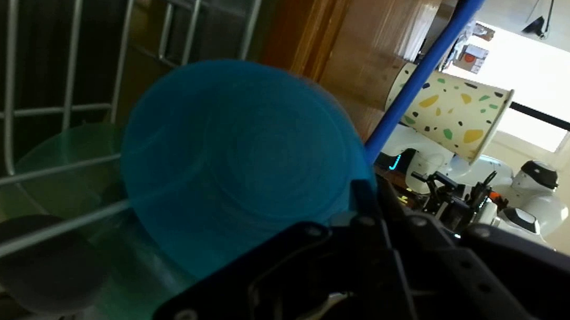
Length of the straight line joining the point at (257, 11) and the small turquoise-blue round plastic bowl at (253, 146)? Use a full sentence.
In the real scene, the point at (257, 11) and the small turquoise-blue round plastic bowl at (253, 146) are separated by 7.6 cm, point to point.

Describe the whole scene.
A round blue dish fills the middle of the view, next to a wire rack that also has a greenish translucent item and a dark item in it. Black gripper parts reach in along the bottom, and brown wooden panels stand behind the dish. On the right, past a blue bar, there is a cream-coloured item with colourful spots, some white and black robotic equipment and a bright window.

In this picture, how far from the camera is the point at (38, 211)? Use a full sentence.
The point at (38, 211) has a depth from the camera of 20.1 cm.

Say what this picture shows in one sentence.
A close view of a round blue plastic dish by a wire rack, with dark gripper parts at the bottom and a bright room with robotic equipment in the background.

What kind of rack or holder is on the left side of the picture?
It is a rack made of pale metal wires.

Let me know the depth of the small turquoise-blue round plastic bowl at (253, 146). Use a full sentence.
Seen from the camera, the small turquoise-blue round plastic bowl at (253, 146) lies at a depth of 19.9 cm.

